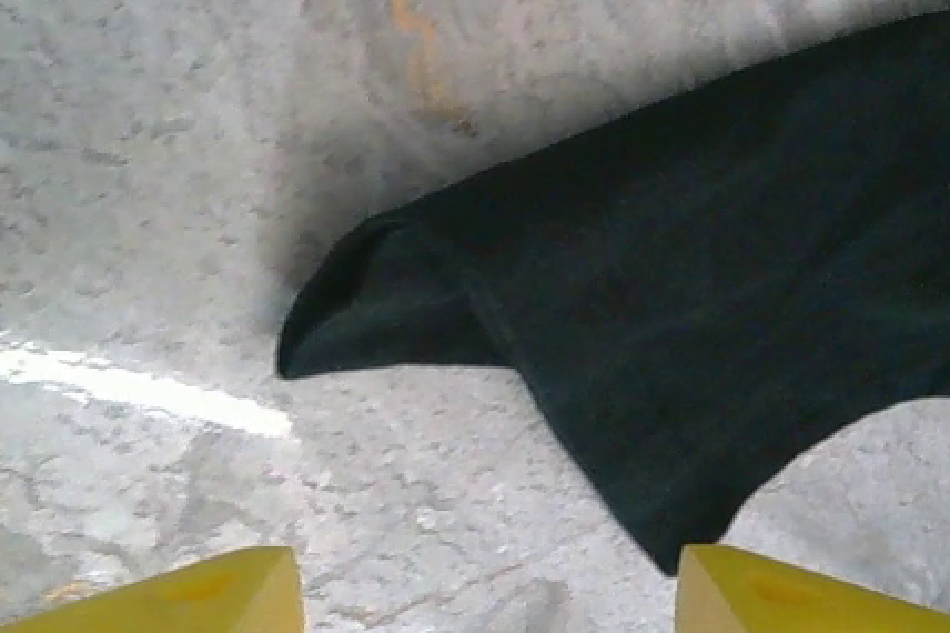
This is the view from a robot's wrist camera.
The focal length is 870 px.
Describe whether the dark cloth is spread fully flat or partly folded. Partly folded
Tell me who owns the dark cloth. Can't tell from the photo
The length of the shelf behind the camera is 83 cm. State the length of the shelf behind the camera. The shelf behind the camera is 83 cm long.
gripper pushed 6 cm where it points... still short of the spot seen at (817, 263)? Yep
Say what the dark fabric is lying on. The dark fabric is lying on a grey, stone-patterned surface.
